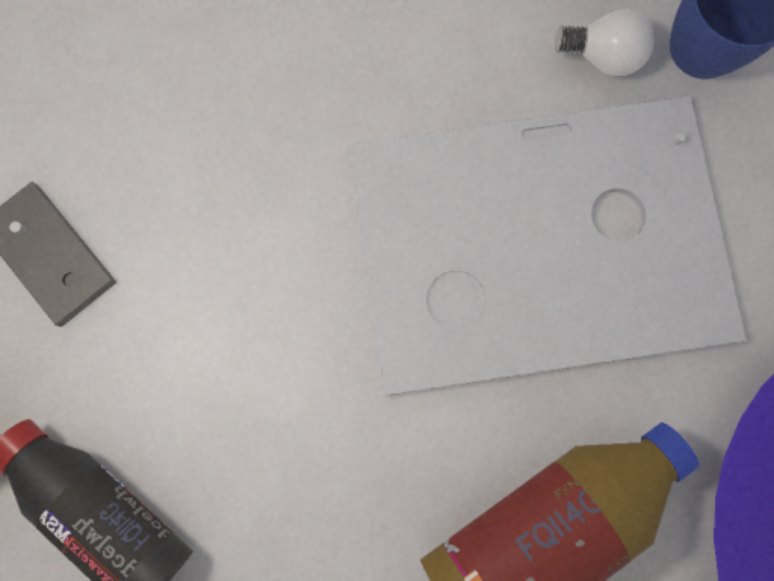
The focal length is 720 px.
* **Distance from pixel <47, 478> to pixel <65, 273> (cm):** 12.3
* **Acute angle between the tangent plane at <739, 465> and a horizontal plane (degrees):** 20
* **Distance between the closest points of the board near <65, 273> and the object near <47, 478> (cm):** 5.6
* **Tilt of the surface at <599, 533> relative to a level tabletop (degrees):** 5
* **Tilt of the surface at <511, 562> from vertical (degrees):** 70
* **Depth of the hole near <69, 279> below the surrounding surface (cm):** 0.3
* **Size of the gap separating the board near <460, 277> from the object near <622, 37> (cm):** 1.8
